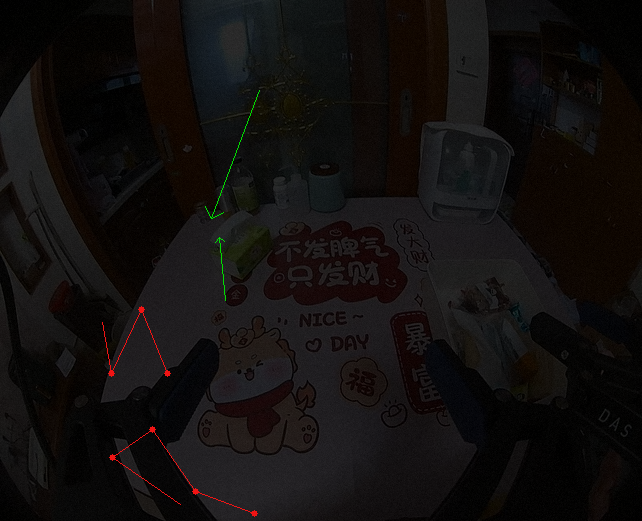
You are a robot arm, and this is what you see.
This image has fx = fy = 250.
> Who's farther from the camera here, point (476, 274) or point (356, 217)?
Point (356, 217)
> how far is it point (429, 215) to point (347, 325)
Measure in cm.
44.4 cm
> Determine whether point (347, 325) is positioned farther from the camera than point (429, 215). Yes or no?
No
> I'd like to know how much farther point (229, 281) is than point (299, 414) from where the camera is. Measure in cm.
22.2 cm
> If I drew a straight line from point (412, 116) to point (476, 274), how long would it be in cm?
51.7 cm
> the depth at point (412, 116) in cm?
61.7 cm
